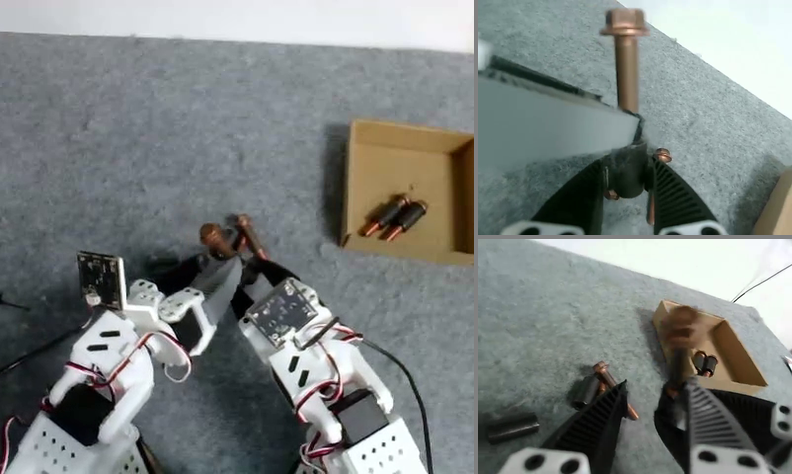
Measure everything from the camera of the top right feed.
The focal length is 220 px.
Q: How far is the bolt @ <625, 64> away from the black sleeve @ <628, 169> in centimeters? Digits only.
A: 5.3
Q: Compute the depth of the spot at pixel <776, 61> in camera coordinates. (Unit: centimeters) Digits only.
A: 38.4
Q: The spot at pixel <732, 93> is how far from the camera in centimeters? Digits only.
A: 40.3
Q: Which is further into the scene, the spot at pixel <743, 77> or the black sleeve @ <628, 169>?
A: spot at pixel <743, 77>
Q: Okay, the spot at pixel <714, 99> versus the bolt @ <625, 64>: which one's closer to the camera?
A: bolt @ <625, 64>
Q: How far does the spot at pixel <519, 209> lie from the point of view of this shot in centimeters? Digits only.
A: 17.1
